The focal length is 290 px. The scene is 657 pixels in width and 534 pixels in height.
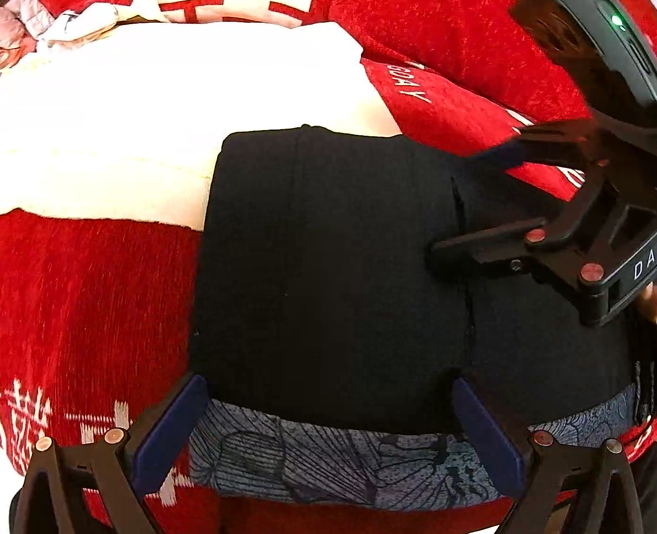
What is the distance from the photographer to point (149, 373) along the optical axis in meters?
0.101

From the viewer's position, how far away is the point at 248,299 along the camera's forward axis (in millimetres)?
116

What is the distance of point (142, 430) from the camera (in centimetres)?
6.3

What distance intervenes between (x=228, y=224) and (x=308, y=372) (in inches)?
2.87

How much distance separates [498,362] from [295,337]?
0.098 meters

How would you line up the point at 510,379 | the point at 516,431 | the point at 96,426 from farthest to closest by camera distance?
the point at 510,379 → the point at 96,426 → the point at 516,431

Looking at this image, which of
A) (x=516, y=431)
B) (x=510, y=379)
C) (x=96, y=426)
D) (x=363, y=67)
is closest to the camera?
(x=516, y=431)

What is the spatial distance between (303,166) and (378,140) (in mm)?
47

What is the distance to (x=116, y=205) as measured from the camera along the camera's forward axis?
0.404 feet

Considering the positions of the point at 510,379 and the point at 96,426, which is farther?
the point at 510,379

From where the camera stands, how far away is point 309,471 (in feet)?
0.316

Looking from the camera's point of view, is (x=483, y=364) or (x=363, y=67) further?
(x=363, y=67)

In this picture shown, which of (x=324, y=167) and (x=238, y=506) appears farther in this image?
(x=324, y=167)

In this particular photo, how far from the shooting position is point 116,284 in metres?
0.110

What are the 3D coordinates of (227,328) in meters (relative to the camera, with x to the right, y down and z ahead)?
(-0.041, 0.024, 0.111)

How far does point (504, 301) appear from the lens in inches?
5.10

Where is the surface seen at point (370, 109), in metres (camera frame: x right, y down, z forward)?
(0.035, -0.132, 0.218)

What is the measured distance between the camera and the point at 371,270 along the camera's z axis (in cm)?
12.4

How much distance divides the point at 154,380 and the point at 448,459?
134 millimetres

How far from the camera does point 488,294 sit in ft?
0.422

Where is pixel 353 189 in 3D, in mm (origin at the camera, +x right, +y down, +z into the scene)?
(12, -37, 137)

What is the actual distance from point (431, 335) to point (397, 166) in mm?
87
